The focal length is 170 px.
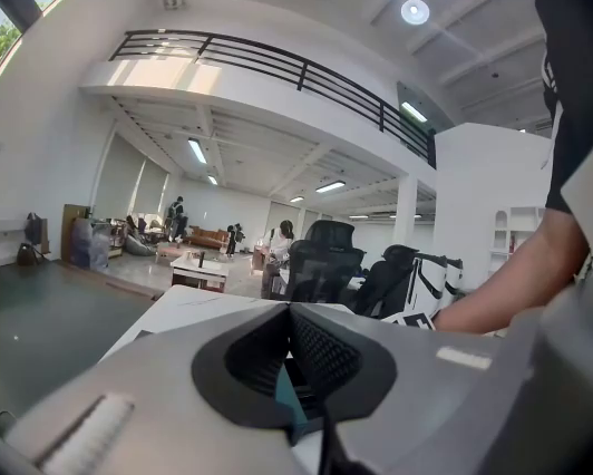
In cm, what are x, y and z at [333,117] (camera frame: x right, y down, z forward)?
(52.8, -162.9, 194.4)

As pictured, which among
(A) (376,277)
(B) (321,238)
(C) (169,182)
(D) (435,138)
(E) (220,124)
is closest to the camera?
(B) (321,238)

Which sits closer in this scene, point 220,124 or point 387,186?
point 220,124

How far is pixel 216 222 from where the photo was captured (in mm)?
5168

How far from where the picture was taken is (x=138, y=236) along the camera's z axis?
3.64m

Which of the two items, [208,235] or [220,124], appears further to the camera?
[208,235]

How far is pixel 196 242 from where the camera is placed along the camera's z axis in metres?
5.05

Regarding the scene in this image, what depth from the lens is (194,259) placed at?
6.212 feet

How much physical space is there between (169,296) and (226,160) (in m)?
4.54

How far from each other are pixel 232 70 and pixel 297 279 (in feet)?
8.07

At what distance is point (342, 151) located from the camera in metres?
2.66

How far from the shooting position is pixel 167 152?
12.507 ft

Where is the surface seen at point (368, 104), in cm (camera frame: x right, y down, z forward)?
(133.5, -238.1, 237.9)

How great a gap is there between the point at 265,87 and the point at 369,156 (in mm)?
1829

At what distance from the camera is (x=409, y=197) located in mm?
2596

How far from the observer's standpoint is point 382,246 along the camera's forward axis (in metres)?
5.21

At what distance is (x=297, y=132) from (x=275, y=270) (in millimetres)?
1943

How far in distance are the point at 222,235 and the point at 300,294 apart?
4.81m

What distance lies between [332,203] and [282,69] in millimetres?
4147

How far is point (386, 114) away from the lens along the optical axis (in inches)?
99.52

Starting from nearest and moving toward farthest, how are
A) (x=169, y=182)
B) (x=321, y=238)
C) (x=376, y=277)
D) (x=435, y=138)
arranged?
(x=321, y=238) → (x=376, y=277) → (x=435, y=138) → (x=169, y=182)

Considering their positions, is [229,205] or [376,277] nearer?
[376,277]

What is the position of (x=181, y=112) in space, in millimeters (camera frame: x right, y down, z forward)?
(-1943, -2083, 2016)
